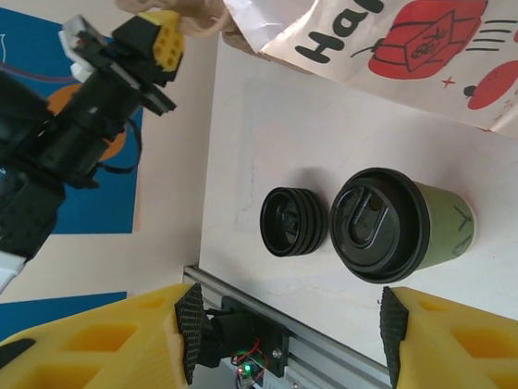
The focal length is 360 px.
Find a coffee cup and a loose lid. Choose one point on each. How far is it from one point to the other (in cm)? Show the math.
Coffee cup: at (450, 226), depth ≈ 27.9 cm
Loose lid: at (293, 221), depth ≈ 47.2 cm
Offset in the image plane ≈ 12.0 cm
Depth offset = 47.2 − 27.9 = 19.3 cm
Distance = √(offset in the image plane² + depth offset²) = √(12.0² + 19.3²) = 22.7 cm
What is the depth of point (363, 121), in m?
0.445
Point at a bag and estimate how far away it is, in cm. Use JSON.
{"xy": [437, 31], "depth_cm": 16.4}
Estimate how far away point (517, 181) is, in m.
0.300
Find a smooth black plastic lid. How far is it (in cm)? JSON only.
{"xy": [379, 224], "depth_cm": 26.3}
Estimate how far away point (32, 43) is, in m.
0.683
